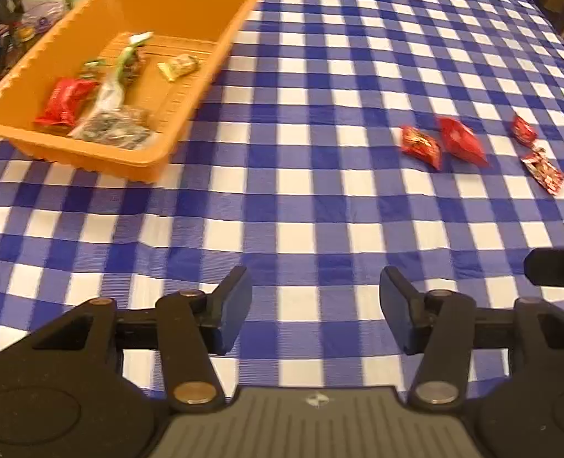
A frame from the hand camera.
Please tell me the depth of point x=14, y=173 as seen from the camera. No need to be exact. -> 34 cm
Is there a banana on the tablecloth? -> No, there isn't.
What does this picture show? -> A robot gripper with open fingers is above a blue and white checkered tablecloth, with small red wrapped items on the right and an orange bin containing colorful packets at the upper left.
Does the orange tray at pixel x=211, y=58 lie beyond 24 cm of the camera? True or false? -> True
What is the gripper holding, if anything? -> Nothing; it's empty.
